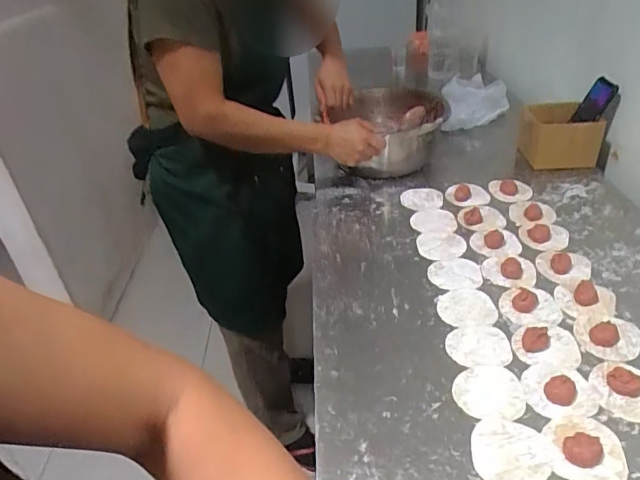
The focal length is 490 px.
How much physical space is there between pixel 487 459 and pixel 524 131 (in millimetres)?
752

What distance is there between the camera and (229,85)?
1.051m

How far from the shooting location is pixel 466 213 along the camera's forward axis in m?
0.892

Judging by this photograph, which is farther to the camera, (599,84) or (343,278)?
(599,84)

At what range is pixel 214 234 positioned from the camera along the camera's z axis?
1.197m

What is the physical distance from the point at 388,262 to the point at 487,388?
0.910 ft

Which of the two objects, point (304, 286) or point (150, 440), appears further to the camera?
point (304, 286)

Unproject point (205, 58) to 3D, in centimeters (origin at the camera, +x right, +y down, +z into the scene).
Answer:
(-18.3, -29.3, 81.1)

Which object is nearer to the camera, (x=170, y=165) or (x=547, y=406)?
(x=547, y=406)

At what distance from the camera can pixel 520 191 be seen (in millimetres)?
926

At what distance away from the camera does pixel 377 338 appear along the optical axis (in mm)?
687

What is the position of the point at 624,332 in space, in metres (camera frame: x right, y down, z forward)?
(0.401, 0.122, 0.624)

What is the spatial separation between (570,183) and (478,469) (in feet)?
2.079

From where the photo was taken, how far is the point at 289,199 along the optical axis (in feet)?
3.976

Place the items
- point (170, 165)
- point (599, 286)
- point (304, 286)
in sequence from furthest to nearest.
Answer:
point (304, 286), point (170, 165), point (599, 286)

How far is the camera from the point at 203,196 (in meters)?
1.144

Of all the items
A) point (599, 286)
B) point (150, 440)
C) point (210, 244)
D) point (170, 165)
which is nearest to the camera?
point (150, 440)

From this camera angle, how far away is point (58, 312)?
0.262m

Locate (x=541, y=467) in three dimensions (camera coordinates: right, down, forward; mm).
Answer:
(229, 236, 497)

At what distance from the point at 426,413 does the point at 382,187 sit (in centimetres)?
53.7

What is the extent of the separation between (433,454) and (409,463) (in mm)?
28

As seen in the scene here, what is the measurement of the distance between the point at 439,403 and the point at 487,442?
0.070 metres

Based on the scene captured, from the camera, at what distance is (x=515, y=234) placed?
2.720 feet
